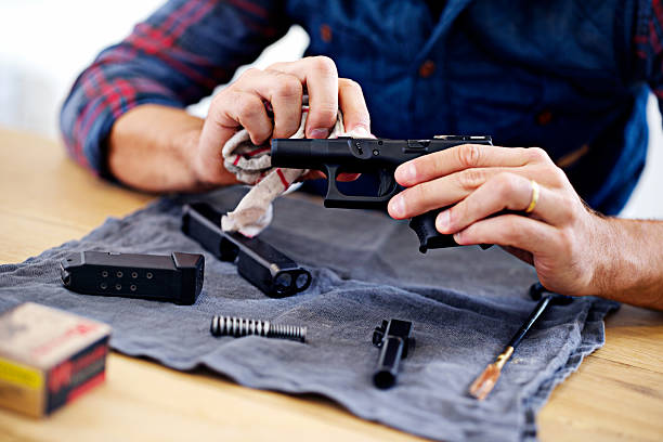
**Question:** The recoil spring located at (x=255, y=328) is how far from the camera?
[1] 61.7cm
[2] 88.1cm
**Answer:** [1] 61.7cm

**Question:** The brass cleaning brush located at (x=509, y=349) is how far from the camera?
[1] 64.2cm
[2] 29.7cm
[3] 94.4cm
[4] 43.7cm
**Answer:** [1] 64.2cm

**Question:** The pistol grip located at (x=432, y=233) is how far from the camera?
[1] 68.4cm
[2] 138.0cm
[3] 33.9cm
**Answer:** [1] 68.4cm

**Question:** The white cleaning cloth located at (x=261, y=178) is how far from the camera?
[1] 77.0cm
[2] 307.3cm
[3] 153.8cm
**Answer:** [1] 77.0cm

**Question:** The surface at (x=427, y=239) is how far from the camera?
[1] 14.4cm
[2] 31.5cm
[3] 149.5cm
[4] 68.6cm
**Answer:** [4] 68.6cm

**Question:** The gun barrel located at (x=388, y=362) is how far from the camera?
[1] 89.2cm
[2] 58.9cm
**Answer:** [2] 58.9cm

